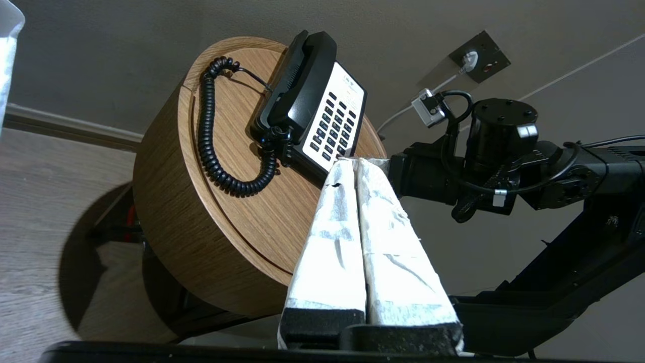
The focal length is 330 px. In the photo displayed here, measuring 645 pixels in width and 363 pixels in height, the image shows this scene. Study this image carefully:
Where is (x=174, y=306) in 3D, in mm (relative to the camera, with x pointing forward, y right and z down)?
(945, -444, 345)

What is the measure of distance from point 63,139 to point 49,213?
209 millimetres

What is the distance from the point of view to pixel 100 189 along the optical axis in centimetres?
91.3

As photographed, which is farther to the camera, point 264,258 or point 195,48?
point 195,48

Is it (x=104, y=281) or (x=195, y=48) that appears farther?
(x=104, y=281)

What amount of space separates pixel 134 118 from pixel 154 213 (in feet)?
1.93

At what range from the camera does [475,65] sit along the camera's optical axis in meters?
0.82

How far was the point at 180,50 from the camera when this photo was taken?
67.0cm

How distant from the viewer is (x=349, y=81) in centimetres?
54.0

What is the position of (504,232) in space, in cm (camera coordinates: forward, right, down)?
(96.3, 52.2, 12.9)

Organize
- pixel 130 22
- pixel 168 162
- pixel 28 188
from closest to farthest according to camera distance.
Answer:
pixel 168 162
pixel 130 22
pixel 28 188

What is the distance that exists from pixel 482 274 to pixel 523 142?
0.78 meters

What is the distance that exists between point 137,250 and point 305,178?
731 millimetres

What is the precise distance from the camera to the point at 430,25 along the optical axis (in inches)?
26.11

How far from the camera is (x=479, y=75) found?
86.1cm

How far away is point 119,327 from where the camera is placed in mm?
854

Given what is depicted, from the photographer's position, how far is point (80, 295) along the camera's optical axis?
2.681ft
